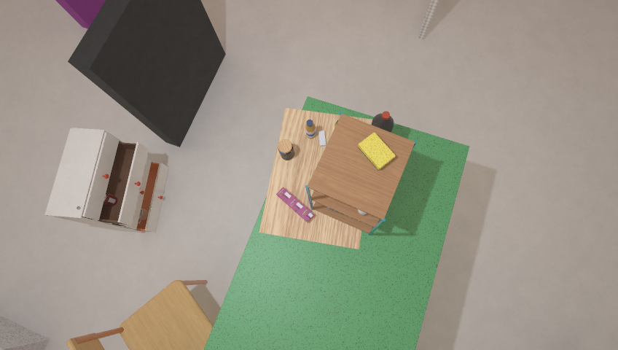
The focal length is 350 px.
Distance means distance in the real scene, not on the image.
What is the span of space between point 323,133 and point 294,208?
1.270 ft

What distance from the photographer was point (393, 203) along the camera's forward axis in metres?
1.558

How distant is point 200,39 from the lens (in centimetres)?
247.9

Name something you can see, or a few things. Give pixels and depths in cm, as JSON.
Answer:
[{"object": "bottle", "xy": [310, 129], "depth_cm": 156.5}, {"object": "jar", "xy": [286, 149], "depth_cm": 154.1}, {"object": "box", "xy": [295, 205], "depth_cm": 154.4}, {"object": "sponge", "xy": [376, 151], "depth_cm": 117.1}]

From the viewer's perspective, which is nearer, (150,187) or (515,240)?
(515,240)

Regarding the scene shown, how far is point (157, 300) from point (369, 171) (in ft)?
4.857

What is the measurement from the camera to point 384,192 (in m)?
1.161

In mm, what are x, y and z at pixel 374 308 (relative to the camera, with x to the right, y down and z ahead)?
(272, 548, 1443)

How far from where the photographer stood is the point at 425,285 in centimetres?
145.7

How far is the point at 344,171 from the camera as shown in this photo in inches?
46.79

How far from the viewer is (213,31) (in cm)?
262.1

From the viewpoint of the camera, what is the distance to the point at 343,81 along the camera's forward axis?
278.4cm

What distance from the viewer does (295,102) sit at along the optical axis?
2.755 m

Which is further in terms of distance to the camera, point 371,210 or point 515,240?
point 515,240

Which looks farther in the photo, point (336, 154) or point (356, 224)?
point (356, 224)

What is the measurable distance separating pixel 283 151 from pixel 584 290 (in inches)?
86.64

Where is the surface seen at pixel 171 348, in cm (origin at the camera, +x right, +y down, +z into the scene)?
(-73.7, 92.8, 187.9)

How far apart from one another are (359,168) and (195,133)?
74.29 inches
